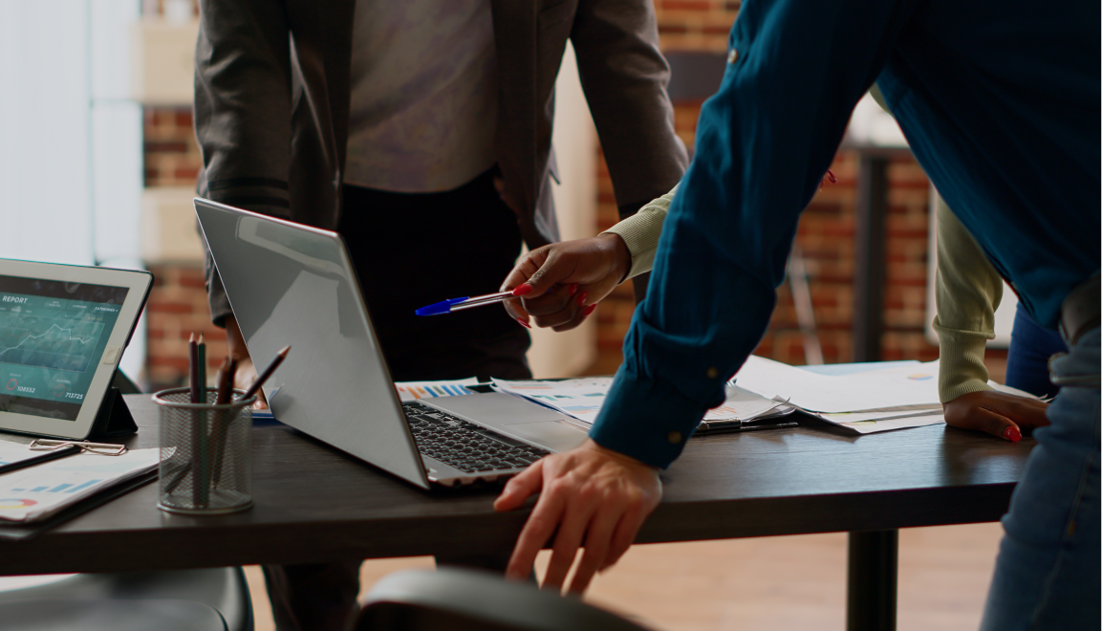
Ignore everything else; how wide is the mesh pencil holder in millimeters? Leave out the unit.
71
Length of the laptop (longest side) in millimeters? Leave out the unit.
359
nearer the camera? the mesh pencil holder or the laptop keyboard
mesh pencil holder
